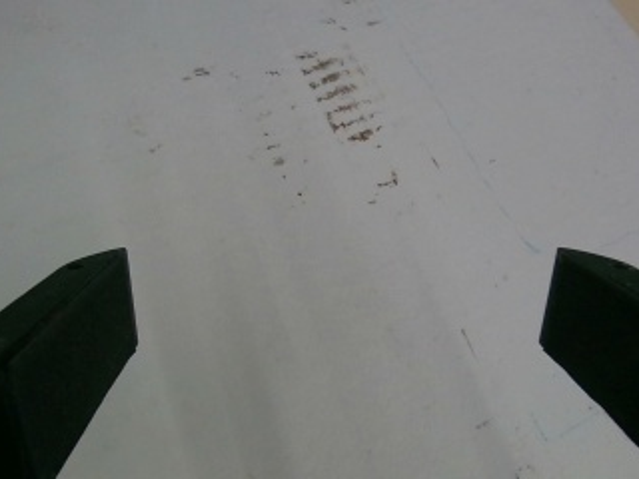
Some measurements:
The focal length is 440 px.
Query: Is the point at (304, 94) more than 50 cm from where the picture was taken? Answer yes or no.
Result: No
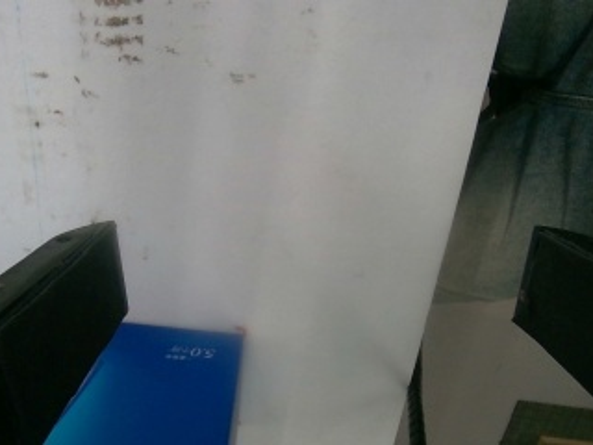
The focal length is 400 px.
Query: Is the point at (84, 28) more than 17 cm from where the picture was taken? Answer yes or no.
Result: Yes
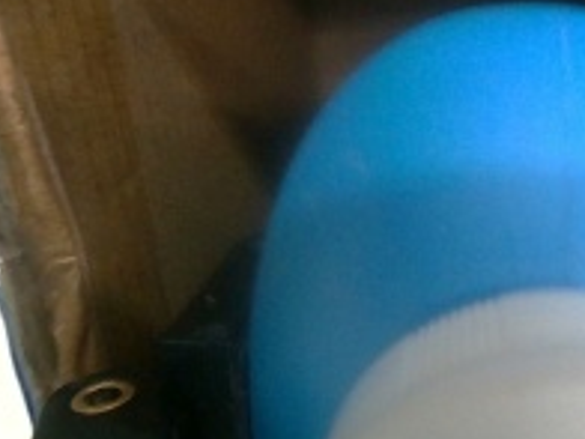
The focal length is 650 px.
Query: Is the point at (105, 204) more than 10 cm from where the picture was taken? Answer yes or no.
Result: No
